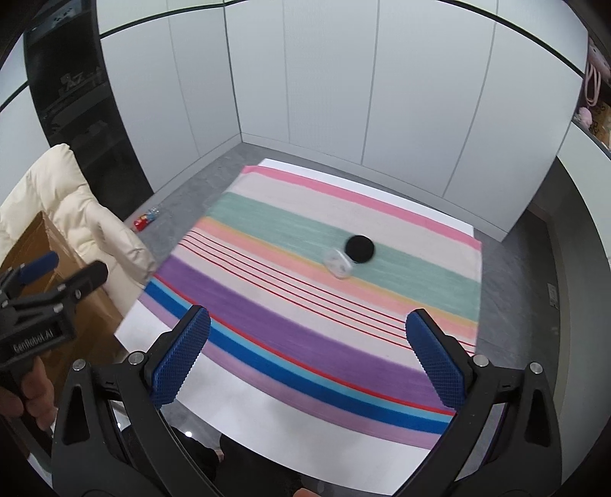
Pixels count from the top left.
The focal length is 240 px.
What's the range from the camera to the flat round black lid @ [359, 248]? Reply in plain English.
In camera coordinates, the flat round black lid @ [359, 248] has a depth of 39.0 centimetres.
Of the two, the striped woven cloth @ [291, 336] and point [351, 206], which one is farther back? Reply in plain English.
Comparing point [351, 206] and the striped woven cloth @ [291, 336], the more distant object is point [351, 206].
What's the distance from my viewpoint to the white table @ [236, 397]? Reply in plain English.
The estimated depth of the white table @ [236, 397] from the camera is 25.2 centimetres.
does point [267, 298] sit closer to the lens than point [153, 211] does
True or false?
True
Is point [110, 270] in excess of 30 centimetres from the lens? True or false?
True
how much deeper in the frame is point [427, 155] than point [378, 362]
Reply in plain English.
Depth-wise, point [427, 155] exceeds point [378, 362] by 65.2 centimetres.
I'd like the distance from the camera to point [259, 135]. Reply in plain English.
The depth of point [259, 135] is 141.7 centimetres.
